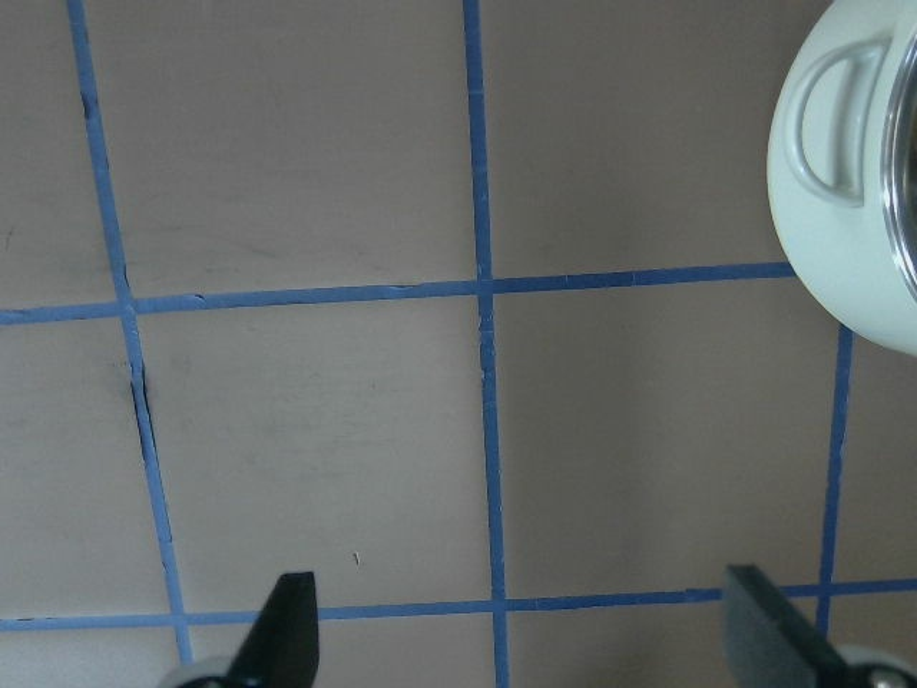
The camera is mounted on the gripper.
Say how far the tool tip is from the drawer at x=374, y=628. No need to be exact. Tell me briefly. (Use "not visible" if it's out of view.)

not visible

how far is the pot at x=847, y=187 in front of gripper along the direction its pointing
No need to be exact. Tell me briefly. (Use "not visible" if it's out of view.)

Approximately 17cm.

